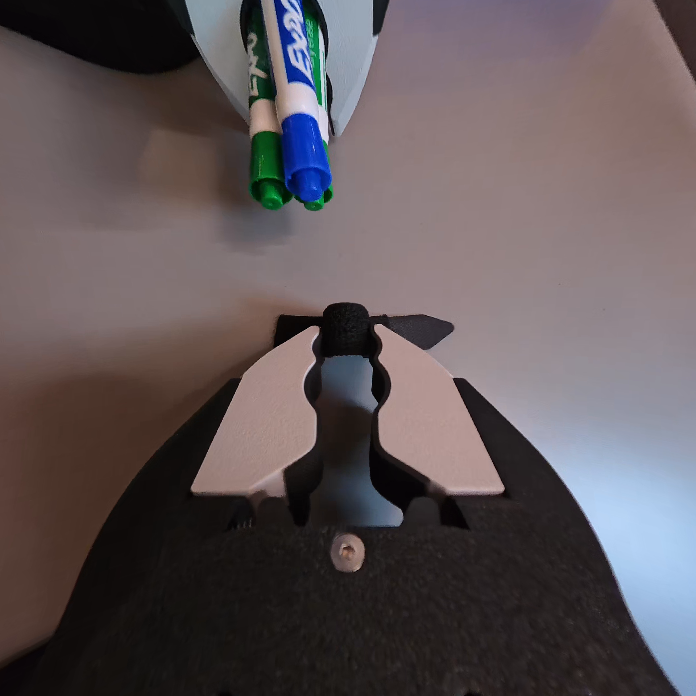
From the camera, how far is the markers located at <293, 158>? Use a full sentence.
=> The distance between the camera and the markers located at <293, 158> comes out to 10.8 cm.
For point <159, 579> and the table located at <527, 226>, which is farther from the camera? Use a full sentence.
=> Given point <159, 579> and the table located at <527, 226>, the farther one from the lens is the table located at <527, 226>.
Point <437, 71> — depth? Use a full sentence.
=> From where the picture was taken, point <437, 71> is about 21.7 cm away.
